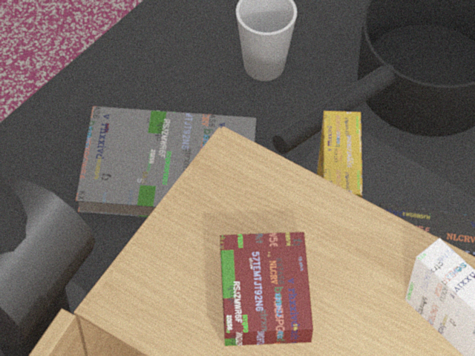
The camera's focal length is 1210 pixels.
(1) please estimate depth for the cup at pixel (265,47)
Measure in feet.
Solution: 4.4 ft.
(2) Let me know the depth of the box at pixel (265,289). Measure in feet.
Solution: 3.3 ft.
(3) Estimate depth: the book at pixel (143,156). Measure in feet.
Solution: 4.3 ft.
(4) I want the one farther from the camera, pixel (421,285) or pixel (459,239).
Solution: Pixel (459,239).
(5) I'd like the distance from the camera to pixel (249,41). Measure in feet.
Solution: 4.4 ft.
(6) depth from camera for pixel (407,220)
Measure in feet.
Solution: 4.1 ft.
